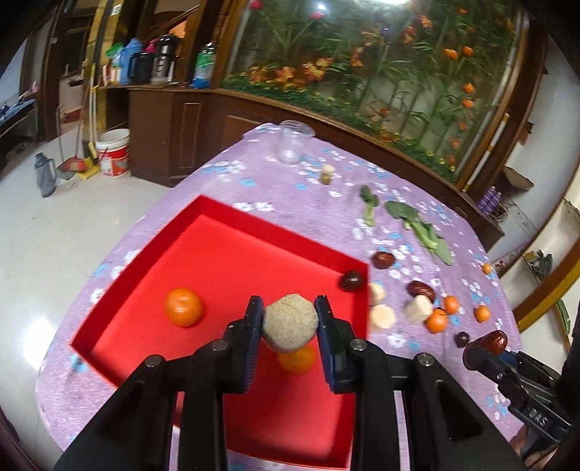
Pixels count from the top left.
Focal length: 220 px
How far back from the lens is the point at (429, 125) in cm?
109.9 cm
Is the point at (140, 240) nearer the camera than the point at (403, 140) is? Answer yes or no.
yes
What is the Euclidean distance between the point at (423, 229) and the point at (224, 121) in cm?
129.3 cm
